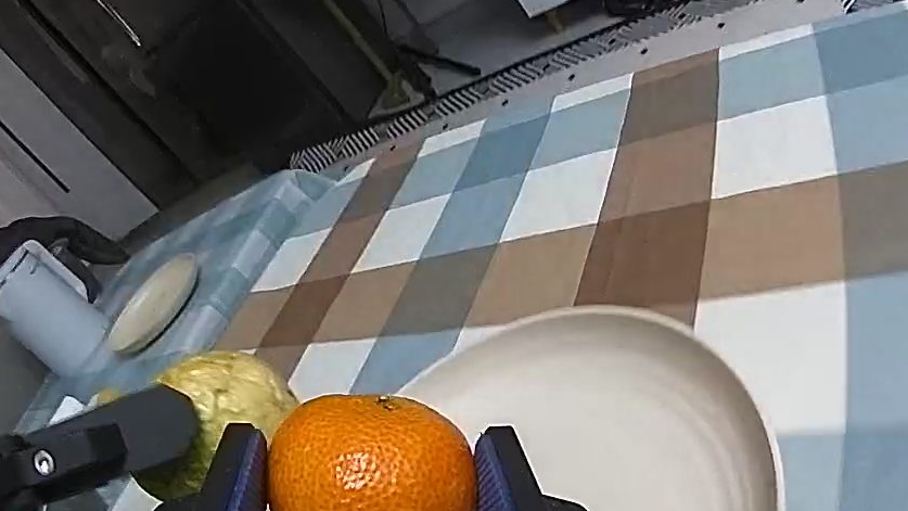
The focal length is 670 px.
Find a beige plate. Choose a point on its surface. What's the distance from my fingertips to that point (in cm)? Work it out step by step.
Where the fingertips would meet: pixel (373, 467), depth ≈ 12.9 cm
Beige plate: pixel (160, 299), depth ≈ 101.1 cm
Forward = object depth − fingertip depth = 101.1 − 12.9 = 88.2 cm
Right of the fingertips ≈ -32.7 cm
Down from the fingertips ≈ -1.2 cm
Straight-line distance = √(forward² + right² + down²) = √(88.2² + (-32.7)² + (-1.2)²) = 94.1 cm
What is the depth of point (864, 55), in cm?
27.7
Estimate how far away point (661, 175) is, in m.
0.336
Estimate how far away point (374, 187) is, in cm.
57.5
